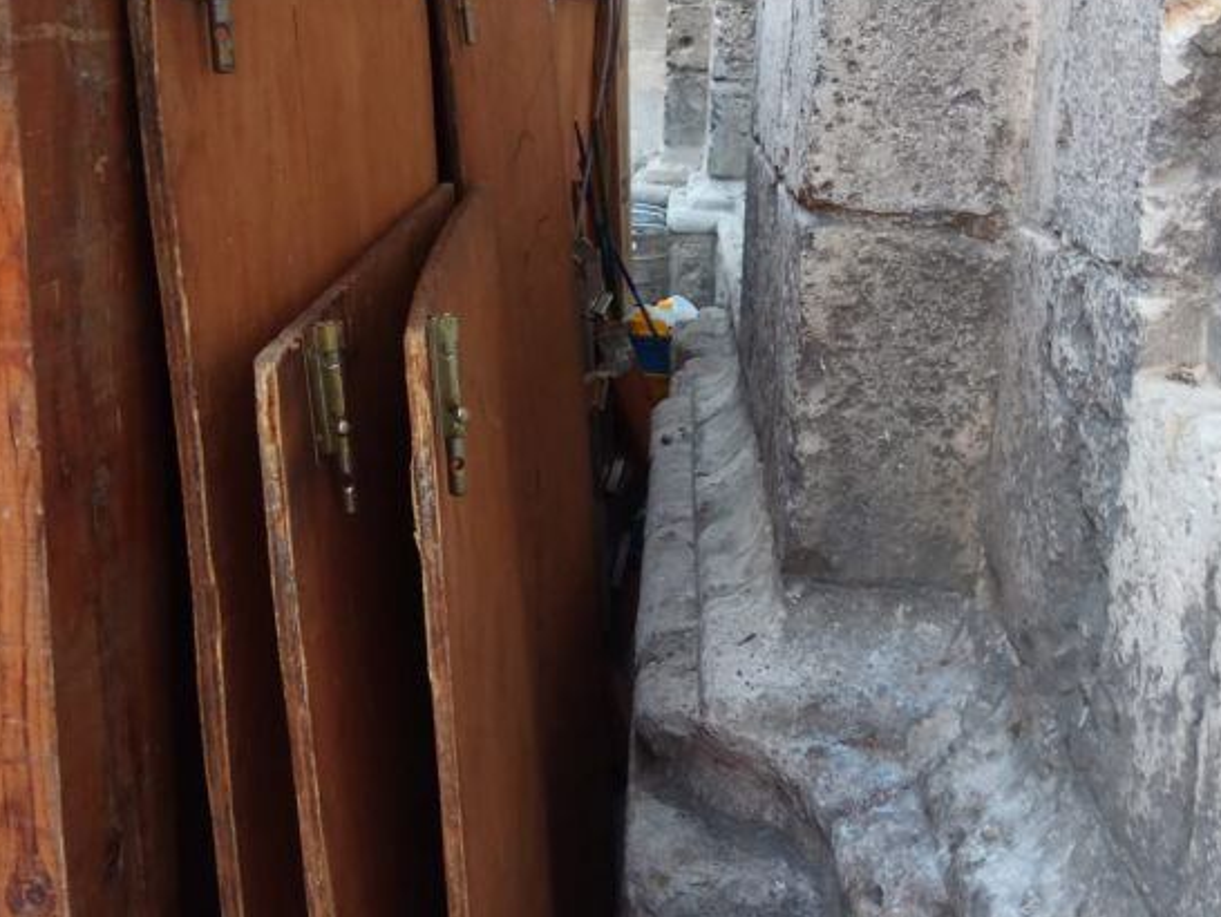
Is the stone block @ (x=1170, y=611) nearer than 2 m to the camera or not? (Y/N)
Y

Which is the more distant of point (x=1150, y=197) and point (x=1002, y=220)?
point (x=1002, y=220)

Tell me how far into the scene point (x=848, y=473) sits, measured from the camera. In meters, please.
1.80

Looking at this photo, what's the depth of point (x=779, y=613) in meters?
1.84

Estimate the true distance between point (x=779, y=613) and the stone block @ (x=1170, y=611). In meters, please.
0.62

